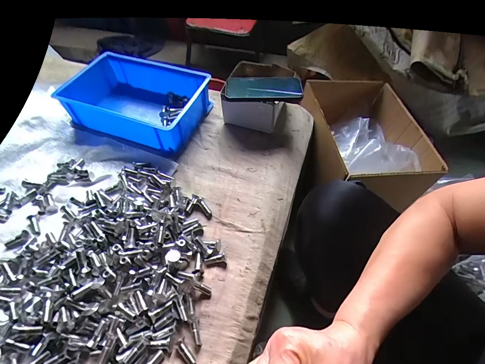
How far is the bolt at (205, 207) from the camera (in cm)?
49.5
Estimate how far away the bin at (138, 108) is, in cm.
63.6
